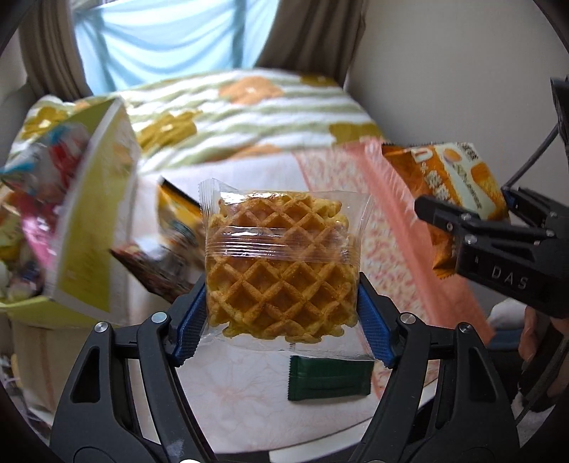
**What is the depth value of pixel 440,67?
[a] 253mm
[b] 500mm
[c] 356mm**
[b] 500mm

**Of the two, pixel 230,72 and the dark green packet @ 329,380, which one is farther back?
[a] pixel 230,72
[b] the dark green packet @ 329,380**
[a] pixel 230,72

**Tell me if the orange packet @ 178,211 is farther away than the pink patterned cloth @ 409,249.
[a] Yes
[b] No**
[b] No

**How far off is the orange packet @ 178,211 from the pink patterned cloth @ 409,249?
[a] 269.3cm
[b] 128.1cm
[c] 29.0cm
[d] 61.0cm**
[c] 29.0cm

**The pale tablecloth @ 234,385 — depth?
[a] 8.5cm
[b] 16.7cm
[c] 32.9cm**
[b] 16.7cm

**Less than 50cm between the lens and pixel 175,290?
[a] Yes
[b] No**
[a] Yes

